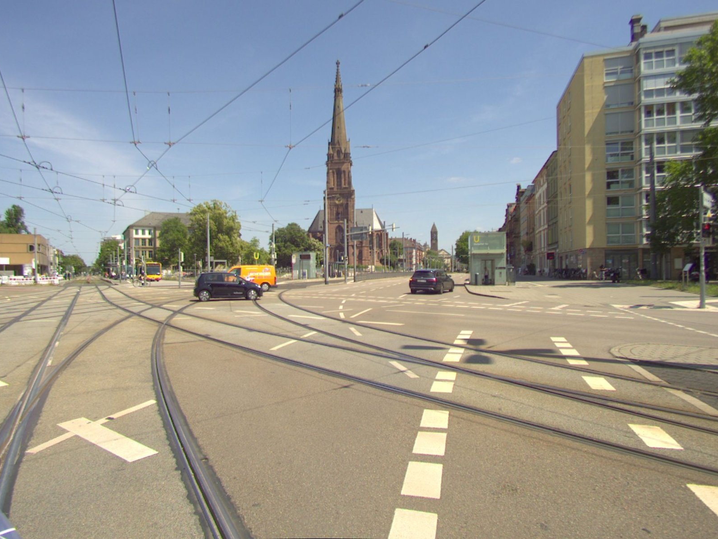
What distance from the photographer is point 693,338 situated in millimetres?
8696

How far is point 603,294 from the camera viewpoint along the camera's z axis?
2345 cm

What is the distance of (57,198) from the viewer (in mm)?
23313

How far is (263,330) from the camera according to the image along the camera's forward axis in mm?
10760

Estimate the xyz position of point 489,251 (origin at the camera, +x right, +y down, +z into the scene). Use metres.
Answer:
(10.62, -1.43, 37.62)

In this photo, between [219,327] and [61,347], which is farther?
[219,327]

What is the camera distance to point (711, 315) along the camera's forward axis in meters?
14.1

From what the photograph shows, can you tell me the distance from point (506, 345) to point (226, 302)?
46.8 feet

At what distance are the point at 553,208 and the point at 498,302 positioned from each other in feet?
173

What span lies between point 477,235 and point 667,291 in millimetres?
15711

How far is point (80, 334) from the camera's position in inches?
396

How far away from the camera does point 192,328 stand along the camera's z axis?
11.2 m

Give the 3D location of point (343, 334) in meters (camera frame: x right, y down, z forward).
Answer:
(-0.36, 1.40, 9.95)

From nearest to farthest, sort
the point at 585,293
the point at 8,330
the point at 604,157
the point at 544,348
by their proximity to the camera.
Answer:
the point at 544,348
the point at 8,330
the point at 585,293
the point at 604,157

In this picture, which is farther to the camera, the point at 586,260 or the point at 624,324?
the point at 586,260

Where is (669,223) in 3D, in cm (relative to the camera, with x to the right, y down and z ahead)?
(2209, -318, 3380)

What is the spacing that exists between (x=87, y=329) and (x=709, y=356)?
12.8 meters

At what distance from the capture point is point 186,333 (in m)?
10.3

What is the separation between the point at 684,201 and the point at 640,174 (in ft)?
35.3

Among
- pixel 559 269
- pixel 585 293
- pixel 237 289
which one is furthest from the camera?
pixel 559 269

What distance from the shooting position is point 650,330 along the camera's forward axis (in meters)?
9.84

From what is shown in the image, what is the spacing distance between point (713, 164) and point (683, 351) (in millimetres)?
36771

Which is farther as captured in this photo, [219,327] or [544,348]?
[219,327]
